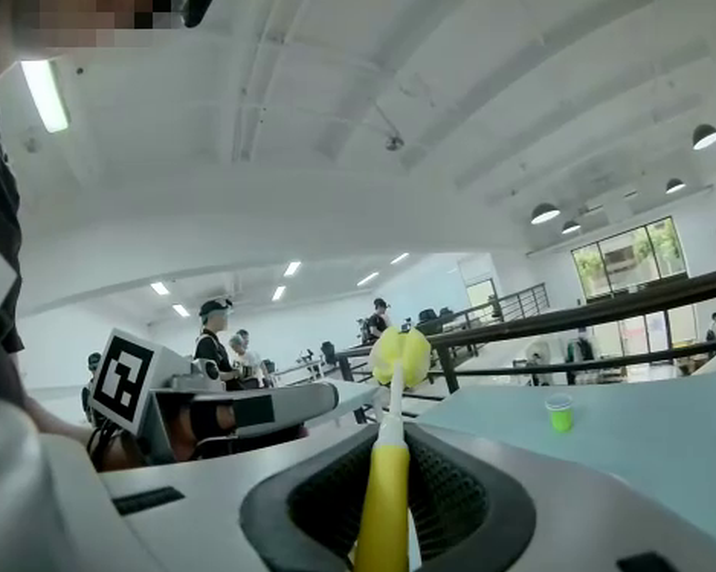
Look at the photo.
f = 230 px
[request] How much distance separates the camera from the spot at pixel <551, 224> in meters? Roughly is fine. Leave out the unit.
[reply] 4.5
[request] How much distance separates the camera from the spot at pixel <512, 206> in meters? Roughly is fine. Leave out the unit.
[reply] 4.6
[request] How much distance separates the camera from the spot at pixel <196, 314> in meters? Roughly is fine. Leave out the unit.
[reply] 5.2
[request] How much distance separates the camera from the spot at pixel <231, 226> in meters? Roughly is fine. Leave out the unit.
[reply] 2.3
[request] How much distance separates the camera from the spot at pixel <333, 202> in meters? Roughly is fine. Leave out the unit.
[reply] 3.0
